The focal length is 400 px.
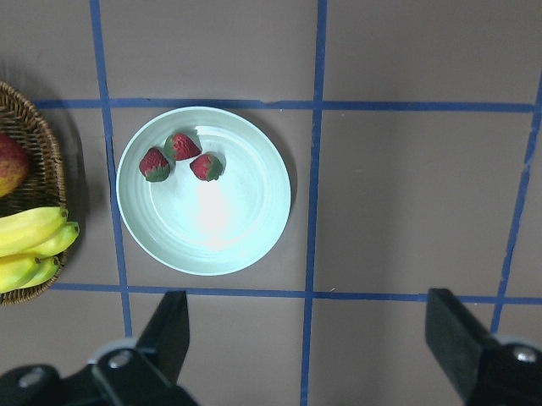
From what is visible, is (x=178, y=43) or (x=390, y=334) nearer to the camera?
(x=178, y=43)

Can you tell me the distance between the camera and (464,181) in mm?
451

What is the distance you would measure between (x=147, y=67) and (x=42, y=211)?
18.4 cm

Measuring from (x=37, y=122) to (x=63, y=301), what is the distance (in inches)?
9.53

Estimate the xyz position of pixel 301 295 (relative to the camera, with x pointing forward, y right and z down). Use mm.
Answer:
(503, 31, 119)

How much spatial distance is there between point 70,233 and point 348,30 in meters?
0.36

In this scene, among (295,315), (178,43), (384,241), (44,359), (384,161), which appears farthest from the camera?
(44,359)

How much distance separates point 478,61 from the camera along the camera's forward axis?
16.27 inches

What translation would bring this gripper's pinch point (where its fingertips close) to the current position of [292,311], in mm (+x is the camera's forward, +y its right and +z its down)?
(351, 8, 103)

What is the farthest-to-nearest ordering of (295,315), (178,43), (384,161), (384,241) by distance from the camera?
(295,315) > (384,241) > (384,161) > (178,43)

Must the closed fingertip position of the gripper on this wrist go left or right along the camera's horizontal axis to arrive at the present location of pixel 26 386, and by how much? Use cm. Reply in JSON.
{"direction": "left", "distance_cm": 6.8}

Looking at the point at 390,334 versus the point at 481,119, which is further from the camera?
the point at 390,334

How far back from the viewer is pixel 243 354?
1.748 feet

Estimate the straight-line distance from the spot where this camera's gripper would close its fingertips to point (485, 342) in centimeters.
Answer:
6.9

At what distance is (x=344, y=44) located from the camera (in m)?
0.41

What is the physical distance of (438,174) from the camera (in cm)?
45.0

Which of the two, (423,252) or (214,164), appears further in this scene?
(423,252)

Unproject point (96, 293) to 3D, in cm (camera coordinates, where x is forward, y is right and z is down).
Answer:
(51.5, -23.6, 11.9)

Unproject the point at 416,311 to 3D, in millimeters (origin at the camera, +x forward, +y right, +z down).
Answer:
(503, 176, 140)

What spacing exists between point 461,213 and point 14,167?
499 millimetres

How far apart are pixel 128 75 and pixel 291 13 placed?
0.19 m

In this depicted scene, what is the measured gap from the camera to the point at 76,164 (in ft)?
1.52

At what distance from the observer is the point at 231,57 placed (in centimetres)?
42.2

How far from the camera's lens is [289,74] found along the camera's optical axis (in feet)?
1.40

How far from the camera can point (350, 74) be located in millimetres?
422

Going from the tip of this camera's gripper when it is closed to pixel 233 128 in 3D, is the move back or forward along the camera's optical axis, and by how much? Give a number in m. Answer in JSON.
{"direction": "forward", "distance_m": 0.272}

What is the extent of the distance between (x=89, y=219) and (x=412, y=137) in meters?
0.39
